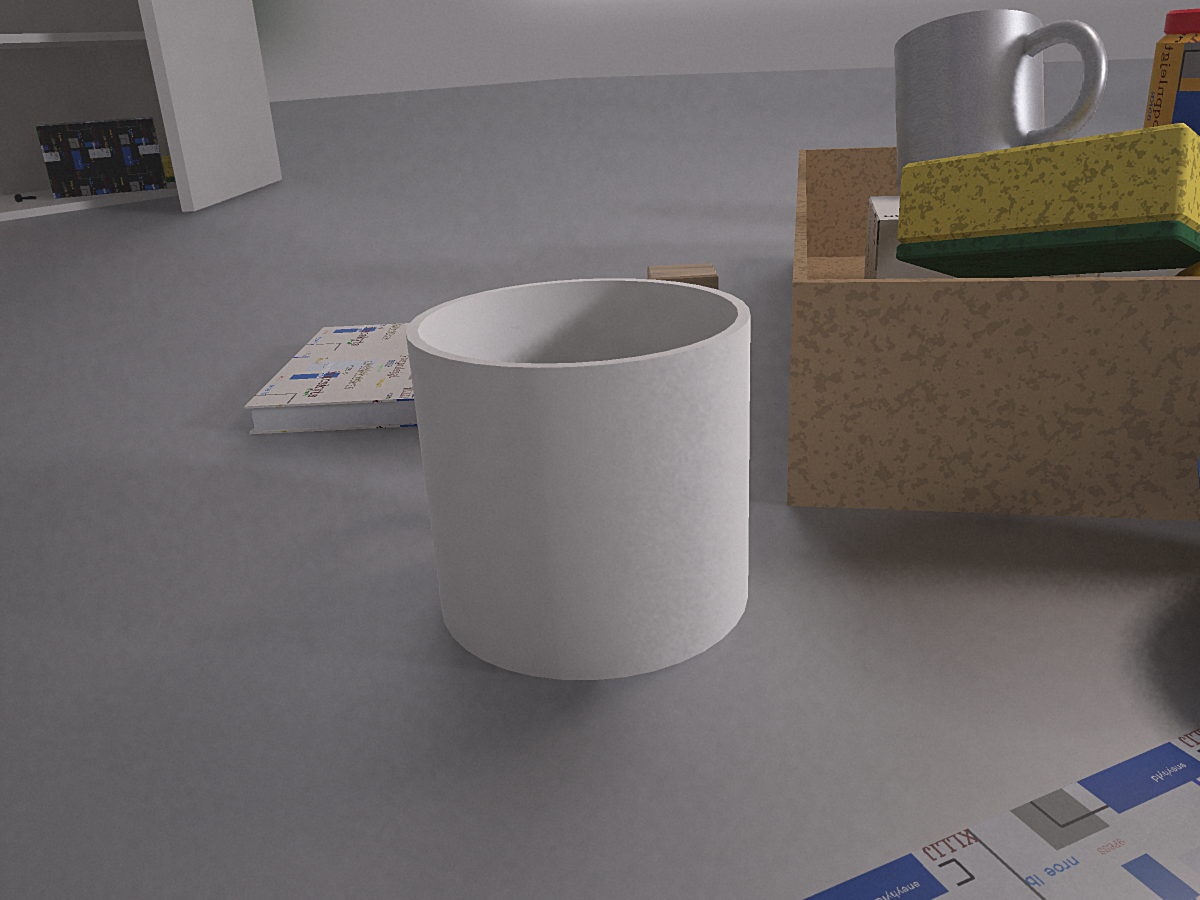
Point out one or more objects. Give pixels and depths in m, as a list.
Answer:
- mug (986, 84): 0.465 m

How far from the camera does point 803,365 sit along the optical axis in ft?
0.997

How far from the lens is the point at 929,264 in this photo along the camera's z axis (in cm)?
38.5

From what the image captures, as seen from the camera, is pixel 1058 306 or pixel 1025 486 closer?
pixel 1058 306

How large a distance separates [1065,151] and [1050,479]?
11.7cm

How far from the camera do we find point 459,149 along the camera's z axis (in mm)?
1676

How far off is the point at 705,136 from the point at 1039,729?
157.6 centimetres

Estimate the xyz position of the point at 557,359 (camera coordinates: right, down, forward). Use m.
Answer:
(-0.013, -0.027, 0.294)

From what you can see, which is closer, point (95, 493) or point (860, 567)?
point (860, 567)

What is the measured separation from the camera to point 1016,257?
0.359 meters

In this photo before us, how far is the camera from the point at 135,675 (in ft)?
0.822

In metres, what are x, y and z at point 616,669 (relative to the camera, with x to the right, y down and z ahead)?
(0.004, 0.054, 0.238)

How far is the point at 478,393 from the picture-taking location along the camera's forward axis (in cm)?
21.7

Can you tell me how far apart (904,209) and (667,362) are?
0.205 m

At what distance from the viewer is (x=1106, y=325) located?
0.282m

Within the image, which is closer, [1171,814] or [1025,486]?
[1171,814]

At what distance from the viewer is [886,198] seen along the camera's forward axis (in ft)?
1.612

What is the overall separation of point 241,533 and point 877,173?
1.619 ft
